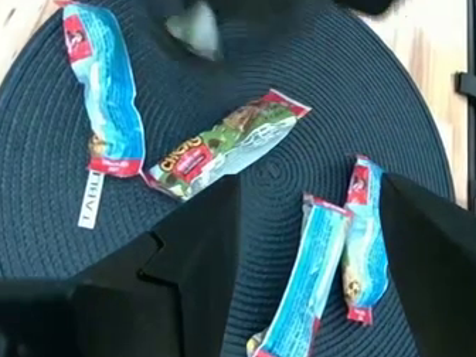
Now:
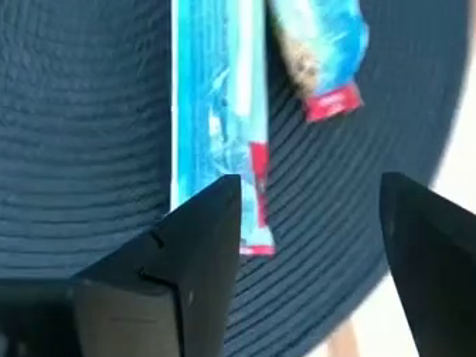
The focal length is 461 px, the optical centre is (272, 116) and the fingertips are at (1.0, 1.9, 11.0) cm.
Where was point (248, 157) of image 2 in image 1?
[312, 321]
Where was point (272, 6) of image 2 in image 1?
[346, 249]
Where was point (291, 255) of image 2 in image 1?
out of view
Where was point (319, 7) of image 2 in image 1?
[368, 261]
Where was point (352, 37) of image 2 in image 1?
[380, 283]
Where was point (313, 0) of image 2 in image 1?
[366, 256]
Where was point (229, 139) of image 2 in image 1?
[308, 305]
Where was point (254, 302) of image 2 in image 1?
out of view
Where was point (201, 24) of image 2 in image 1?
[314, 246]
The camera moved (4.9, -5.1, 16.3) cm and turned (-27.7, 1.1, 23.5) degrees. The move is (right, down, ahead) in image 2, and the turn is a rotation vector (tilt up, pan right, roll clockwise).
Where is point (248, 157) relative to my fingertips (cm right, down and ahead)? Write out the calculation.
Match in image 1: (312, 321)
Lens distortion: small
Without the rotation = (312, 321) rotated by (27.7, -1.1, -23.5) degrees = (329, 64)
Disparity in y = 64 - 157 = -93 px
Pixels from centre = 64 - 116 = -52 px
Depth = (focal length * move down - pixels from centre * move ahead) / disparity = (461 * (-5.1) - (-52) * 16.3) / (-93) = (-2351.1 - (-847.6)) / (-93) = -1503.5 / (-93) = 16.2 cm
Right of the camera = (x - centre x) * depth / focal length = (248 - 272) * 16.2 / 461 = -0.8 cm
Down from the camera = (y - centre y) * depth / focal length = (157 - 116) * 16.2 / 461 = 1.4 cm
From the fingertips = (right, down, depth) - fingertips = (-0.8, 1.4, 16.2) - (1.0, 1.9, 11.0) = (-1.8, -0.5, 5.2) cm
If I closed now, would that point be between the fingertips? no
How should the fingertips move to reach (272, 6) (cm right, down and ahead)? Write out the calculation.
Match in image 1: (346, 249)
Lens distortion: small
Without the rotation = (346, 249) rotated by (27.7, -1.1, -23.5) degrees = (337, -11)
Disparity in x = 337 - 272 = 65 px
Pixels from centre = 337 - 272 = 65 px
Depth = (focal length * move right - pixels from centre * move ahead) / disparity = (461 * 4.9 - 65 * 16.3) / 65 = (2258.9 - 1059.5) / 65 = 1199.4 / 65 = 18.5 cm
Right of the camera = (x - centre x) * depth / focal length = (272 - 272) * 18.5 / 461 = 0.0 cm
Down from the camera = (y - centre y) * depth / focal length = (6 - 116) * 18.5 / 461 = -4.4 cm
From the fingertips = (right, down, depth) - fingertips = (0.0, -4.4, 18.5) - (1.0, 1.9, 11.0) = (-1.0, -6.3, 7.5) cm
If I closed now, would that point be between the fingertips? no
